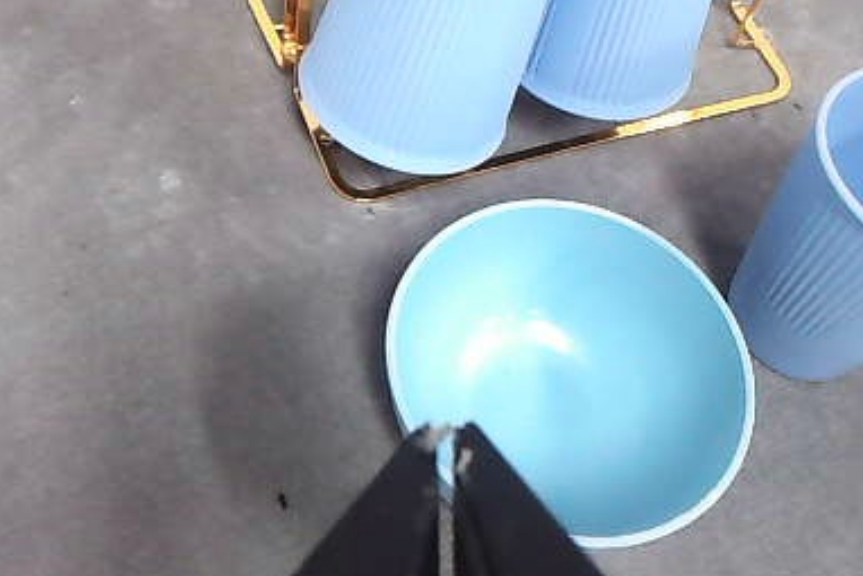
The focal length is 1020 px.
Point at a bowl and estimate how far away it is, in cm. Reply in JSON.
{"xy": [552, 324], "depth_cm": 37.8}
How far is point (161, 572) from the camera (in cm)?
32.5
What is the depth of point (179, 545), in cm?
33.0
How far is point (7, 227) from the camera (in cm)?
38.5
